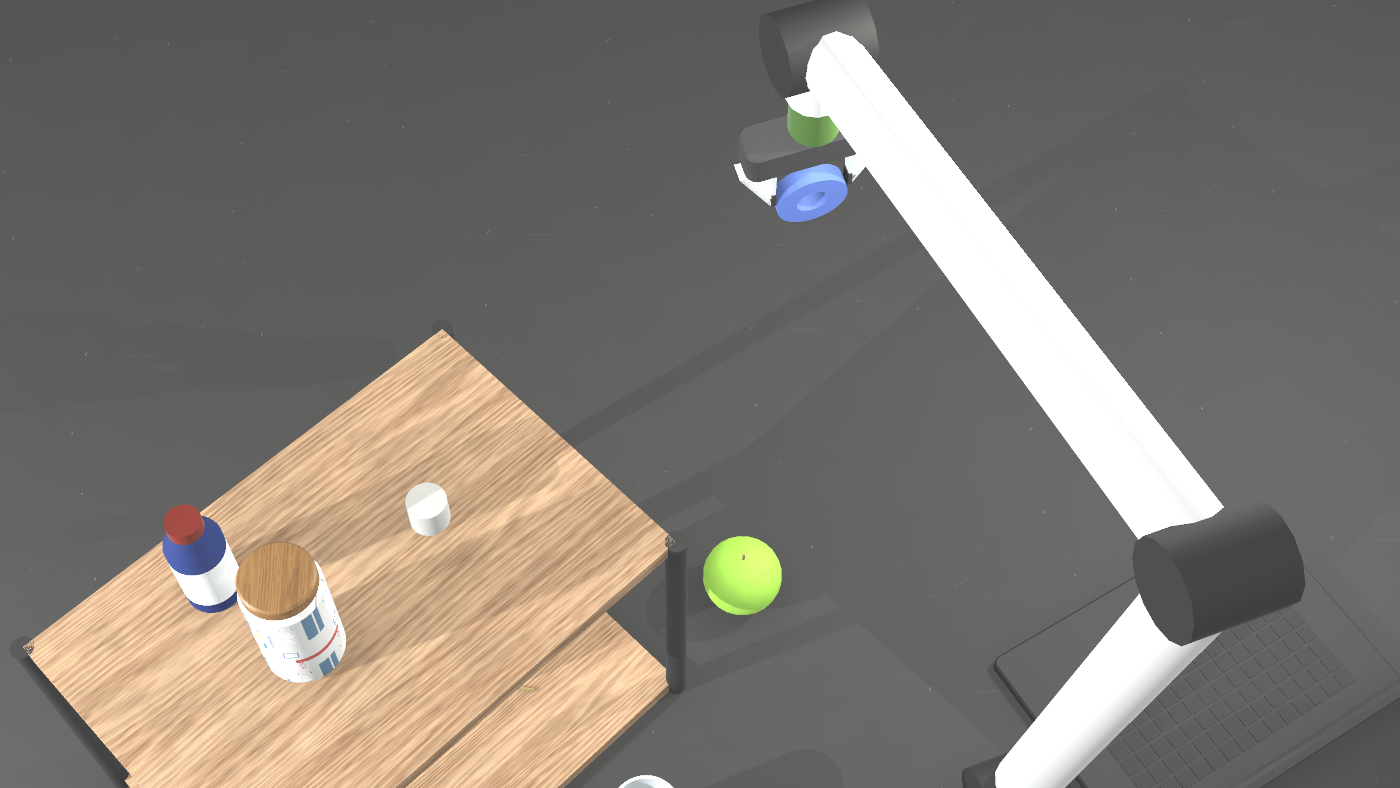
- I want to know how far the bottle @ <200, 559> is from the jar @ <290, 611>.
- I'd say 0.4 ft.
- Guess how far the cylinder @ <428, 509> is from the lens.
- It's roughly 5.0 ft from the lens.
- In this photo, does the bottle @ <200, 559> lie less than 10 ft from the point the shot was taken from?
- Yes.
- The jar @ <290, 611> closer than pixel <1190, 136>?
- Yes.
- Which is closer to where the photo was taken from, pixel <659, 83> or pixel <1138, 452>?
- Going with pixel <1138, 452>.
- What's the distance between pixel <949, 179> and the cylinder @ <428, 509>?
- It comes to 1.7 ft.
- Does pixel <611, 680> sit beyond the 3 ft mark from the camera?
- Yes.
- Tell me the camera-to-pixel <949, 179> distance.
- About 4.4 ft.
